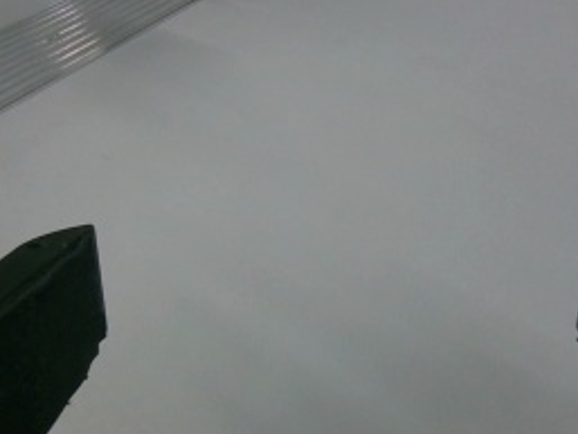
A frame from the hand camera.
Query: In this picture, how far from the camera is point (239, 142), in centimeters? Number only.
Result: 25.3
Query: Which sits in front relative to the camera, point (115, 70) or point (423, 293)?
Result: point (423, 293)
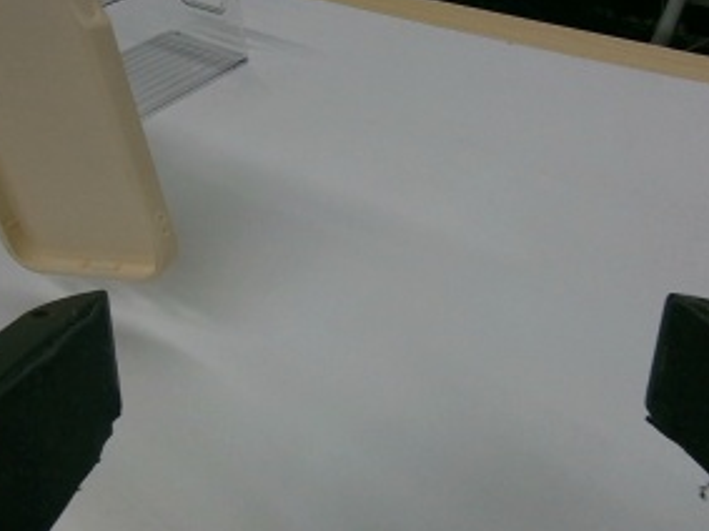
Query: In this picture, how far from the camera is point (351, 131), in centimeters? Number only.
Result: 32.5
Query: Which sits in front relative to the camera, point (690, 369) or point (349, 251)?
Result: point (690, 369)
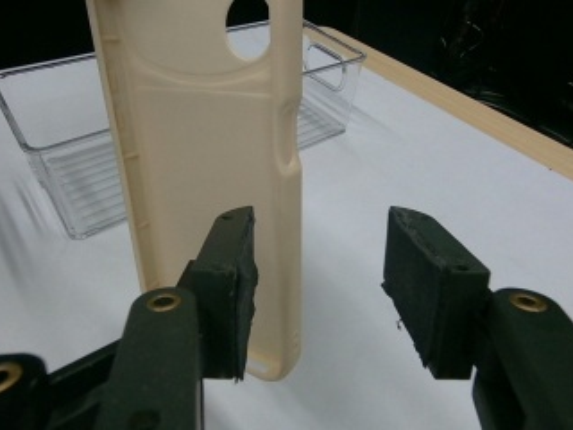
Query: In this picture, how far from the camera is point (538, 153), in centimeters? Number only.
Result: 40.7
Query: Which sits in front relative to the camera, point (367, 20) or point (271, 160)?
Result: point (271, 160)
